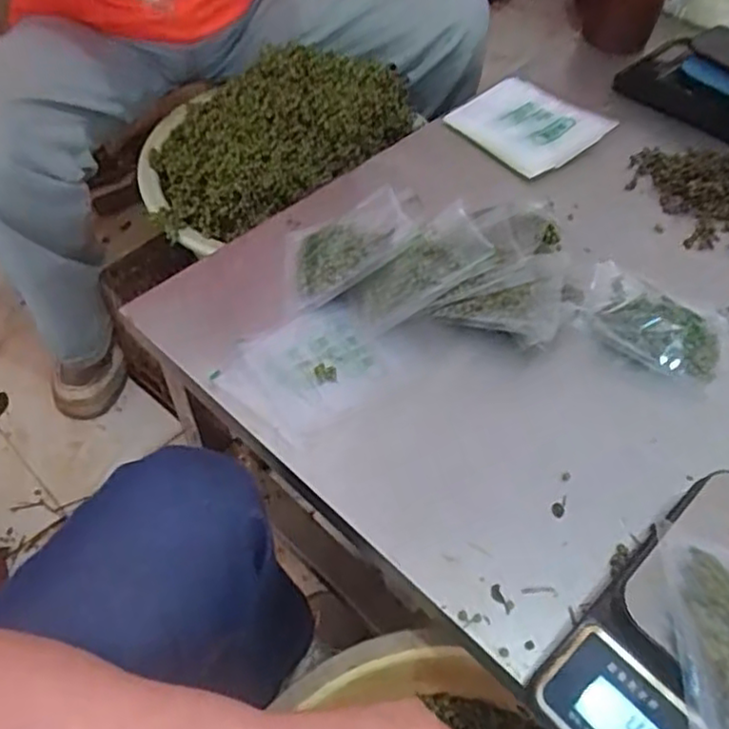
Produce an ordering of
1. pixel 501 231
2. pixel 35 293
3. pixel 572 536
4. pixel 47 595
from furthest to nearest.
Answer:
1. pixel 35 293
2. pixel 501 231
3. pixel 572 536
4. pixel 47 595

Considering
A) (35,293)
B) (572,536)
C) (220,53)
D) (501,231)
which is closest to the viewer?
(572,536)

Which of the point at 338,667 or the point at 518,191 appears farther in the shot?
the point at 518,191

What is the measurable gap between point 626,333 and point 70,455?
0.819 m

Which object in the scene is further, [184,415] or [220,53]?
[220,53]

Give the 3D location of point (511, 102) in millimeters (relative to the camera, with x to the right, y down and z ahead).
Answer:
(174, -311, 808)

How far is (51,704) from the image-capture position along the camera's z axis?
0.321m

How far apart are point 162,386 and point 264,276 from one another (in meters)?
0.480

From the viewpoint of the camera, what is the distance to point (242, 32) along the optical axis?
102.3 centimetres

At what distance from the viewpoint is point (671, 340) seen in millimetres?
585

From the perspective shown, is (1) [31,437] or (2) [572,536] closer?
(2) [572,536]

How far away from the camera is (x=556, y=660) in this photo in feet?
1.353

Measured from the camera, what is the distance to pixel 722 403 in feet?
1.879

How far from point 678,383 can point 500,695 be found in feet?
0.993

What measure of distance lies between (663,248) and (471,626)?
1.478 ft

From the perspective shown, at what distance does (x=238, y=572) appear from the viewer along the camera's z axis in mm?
442

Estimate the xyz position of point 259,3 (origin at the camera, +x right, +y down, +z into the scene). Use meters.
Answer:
(-0.159, -0.545, 1.027)

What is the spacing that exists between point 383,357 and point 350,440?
85mm

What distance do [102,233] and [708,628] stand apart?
4.433ft

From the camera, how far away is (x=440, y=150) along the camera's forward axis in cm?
76.2

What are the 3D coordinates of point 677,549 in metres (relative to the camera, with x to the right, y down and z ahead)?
(0.195, 0.116, 0.426)

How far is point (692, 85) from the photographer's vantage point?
0.813 m

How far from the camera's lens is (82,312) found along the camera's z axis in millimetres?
919
